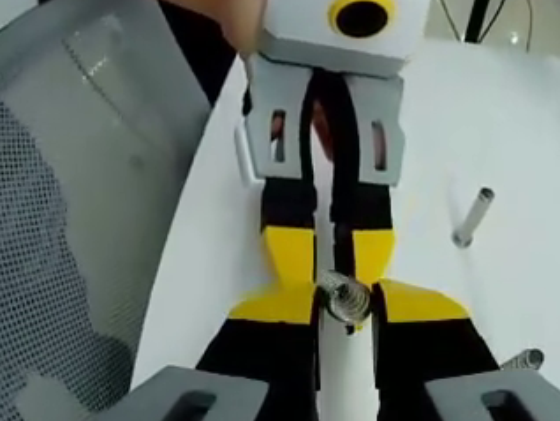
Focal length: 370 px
Which is closer: the surface at 490,284, the surface at 393,16?
Answer:
surface at 393,16
Pick the farther one: the surface at 106,332 or the surface at 427,203.
Answer:
surface at 427,203
Is the distance from the camera to the surface at 543,180 smaller than the distance from the camera to the surface at 58,307? True or false?
Answer:
false
Give me the range from the camera to the surface at 161,245. (in centimetres)
Answer:
31.0
